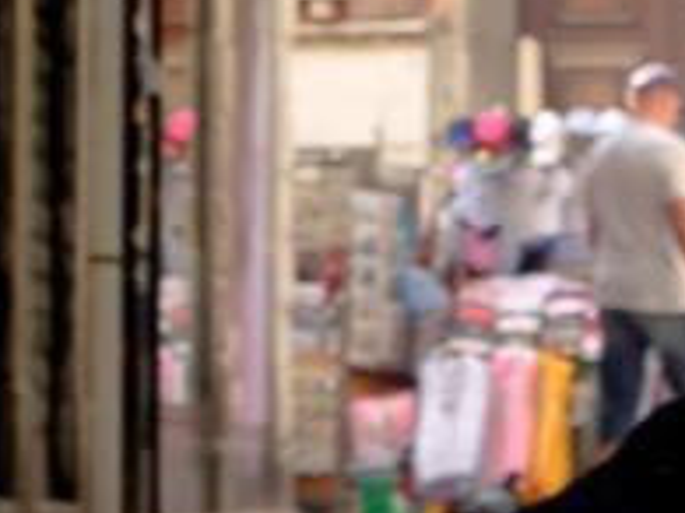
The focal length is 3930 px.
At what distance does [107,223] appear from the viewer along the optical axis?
11442mm

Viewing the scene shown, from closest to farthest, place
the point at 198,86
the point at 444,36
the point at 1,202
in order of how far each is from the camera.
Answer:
the point at 1,202, the point at 198,86, the point at 444,36

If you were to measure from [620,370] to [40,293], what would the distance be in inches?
113

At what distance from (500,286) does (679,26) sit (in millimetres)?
11514

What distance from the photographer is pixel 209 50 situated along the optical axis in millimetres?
15032

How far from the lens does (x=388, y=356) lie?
17462 millimetres

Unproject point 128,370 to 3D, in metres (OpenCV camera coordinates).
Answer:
(-0.62, 0.33, 11.56)

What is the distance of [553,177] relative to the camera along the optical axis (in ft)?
56.4

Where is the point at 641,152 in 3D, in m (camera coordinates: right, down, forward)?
(0.99, -0.34, 12.99)

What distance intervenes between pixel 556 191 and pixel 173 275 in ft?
10.8

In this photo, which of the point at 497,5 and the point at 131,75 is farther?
the point at 497,5

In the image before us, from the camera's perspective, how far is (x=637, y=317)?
13258 mm

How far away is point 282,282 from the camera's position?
1699 cm

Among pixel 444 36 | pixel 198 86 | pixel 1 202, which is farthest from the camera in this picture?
pixel 444 36

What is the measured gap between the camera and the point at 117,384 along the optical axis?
11.5 metres

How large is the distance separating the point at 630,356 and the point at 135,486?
2.50 m

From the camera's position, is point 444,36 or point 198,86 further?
point 444,36

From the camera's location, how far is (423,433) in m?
16.5

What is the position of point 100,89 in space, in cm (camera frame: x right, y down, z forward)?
(-70, -48, 1143)

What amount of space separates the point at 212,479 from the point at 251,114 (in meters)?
2.41

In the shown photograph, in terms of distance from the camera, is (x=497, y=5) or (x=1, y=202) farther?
(x=497, y=5)

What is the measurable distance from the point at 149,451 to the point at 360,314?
549 centimetres

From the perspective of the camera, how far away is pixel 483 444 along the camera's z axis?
16.2 metres
